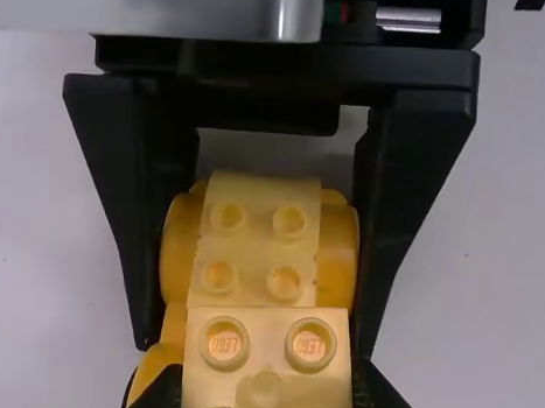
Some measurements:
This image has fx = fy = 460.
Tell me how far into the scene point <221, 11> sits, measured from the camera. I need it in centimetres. Approximately 6.6 cm.
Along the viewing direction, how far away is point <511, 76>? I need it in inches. It's about 7.9 in away.
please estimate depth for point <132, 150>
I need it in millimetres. Its depth is about 115 mm.
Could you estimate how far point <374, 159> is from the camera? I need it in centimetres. That's 11.5 cm.
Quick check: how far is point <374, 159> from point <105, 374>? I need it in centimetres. Around 10.5 cm.
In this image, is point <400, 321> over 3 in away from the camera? yes
